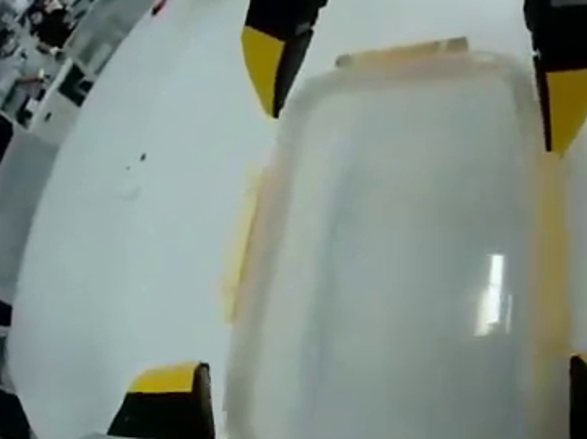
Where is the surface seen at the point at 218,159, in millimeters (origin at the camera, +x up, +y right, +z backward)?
(50, -66, -289)

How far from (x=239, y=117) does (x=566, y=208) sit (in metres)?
0.263

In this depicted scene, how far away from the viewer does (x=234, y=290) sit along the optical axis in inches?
8.82

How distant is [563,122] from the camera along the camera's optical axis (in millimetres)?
96

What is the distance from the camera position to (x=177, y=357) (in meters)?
0.236

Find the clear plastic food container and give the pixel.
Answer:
[399,285]

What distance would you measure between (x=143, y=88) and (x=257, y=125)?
335 mm

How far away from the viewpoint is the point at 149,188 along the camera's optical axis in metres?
0.341

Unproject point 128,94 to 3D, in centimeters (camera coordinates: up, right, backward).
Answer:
(20.6, -30.3, -53.0)

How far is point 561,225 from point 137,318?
0.323 metres

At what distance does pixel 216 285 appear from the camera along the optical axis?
0.237m

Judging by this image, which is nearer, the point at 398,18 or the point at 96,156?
the point at 398,18

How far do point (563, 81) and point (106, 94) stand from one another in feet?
2.606

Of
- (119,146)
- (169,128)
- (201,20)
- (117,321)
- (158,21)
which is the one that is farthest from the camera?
(158,21)

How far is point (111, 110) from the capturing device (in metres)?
0.558

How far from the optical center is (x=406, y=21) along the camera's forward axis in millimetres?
240

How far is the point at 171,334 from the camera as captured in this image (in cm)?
24.8

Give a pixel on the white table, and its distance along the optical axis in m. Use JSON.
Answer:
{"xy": [124, 237], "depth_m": 0.339}

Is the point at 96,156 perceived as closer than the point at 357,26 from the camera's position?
No
